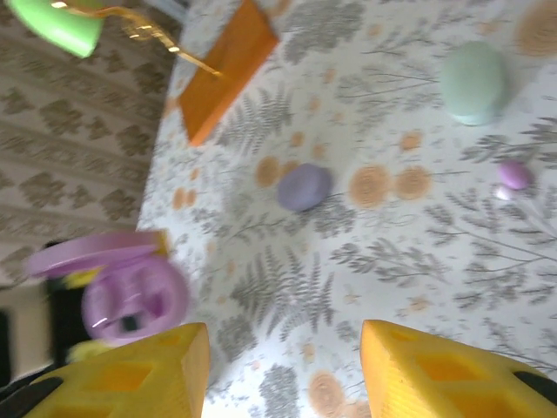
- Left or right: which way must the jaws travel to line up with the closed lilac case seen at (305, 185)?
- right
- how far forward must the claw go to be level with the closed lilac case
(in millimeters)
- roughly 246 mm
